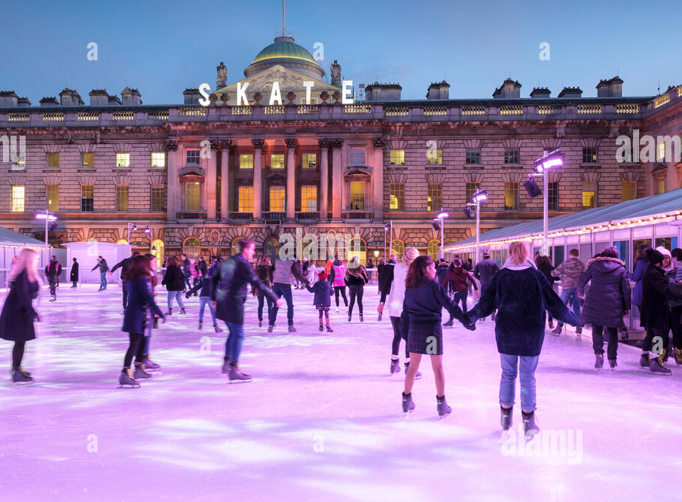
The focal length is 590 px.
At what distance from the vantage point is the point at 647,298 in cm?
860

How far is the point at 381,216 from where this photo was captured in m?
46.3

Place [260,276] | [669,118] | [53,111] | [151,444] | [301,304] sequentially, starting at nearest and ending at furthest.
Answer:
[151,444]
[260,276]
[301,304]
[669,118]
[53,111]

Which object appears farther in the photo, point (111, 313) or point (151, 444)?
point (111, 313)

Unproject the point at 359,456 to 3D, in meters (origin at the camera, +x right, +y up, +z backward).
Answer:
(0.14, -1.55, -4.43)

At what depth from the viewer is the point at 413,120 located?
47.1 metres

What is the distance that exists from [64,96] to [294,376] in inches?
1977

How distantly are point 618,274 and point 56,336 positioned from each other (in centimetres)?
1021

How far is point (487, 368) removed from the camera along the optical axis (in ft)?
28.1

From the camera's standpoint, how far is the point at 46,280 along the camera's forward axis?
34530mm

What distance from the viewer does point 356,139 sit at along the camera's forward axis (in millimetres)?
47282

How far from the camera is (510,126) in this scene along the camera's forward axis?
4647 centimetres

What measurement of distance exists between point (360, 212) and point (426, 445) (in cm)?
4183

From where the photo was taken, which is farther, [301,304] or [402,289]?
[301,304]

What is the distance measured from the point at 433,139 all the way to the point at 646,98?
1610 centimetres

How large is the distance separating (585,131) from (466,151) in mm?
8771

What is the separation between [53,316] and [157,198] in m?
33.3

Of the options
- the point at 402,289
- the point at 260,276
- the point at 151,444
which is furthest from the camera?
the point at 260,276

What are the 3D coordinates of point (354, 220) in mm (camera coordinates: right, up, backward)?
(1015, 2297, -45512)

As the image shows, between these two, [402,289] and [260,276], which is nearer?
[402,289]

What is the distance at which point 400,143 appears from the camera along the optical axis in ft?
156

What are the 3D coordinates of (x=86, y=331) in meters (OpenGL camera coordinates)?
(-5.55, -1.75, -12.67)

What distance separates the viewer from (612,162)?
150 feet
